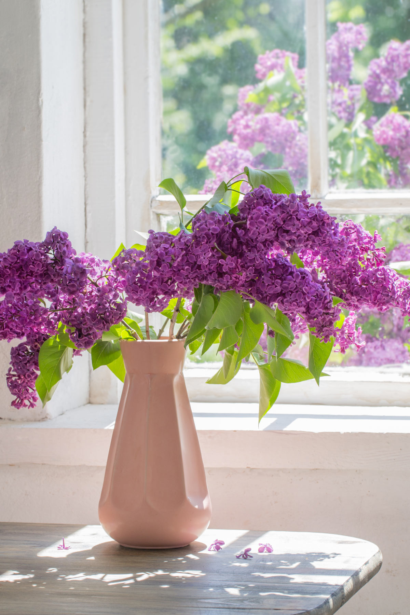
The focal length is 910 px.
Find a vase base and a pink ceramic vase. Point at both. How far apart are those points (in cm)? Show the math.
Vase base: at (154, 547), depth ≈ 110.1 cm
Pink ceramic vase: at (153, 454), depth ≈ 108.7 cm
Difference across the image ≈ 11.5 cm
Depth difference = 110.1 - 108.7 = 1.4 cm
Straight-line distance = sqrt(difference across the image^2 + depth difference^2) = sqrt(11.5^2 + 1.4^2) = 11.6 cm
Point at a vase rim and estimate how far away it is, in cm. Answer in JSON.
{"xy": [151, 341], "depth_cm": 110.4}
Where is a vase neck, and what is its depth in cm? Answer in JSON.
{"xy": [153, 356], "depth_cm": 110.7}
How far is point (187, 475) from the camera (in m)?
1.095
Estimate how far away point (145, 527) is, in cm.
108.2
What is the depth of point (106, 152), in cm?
147.2
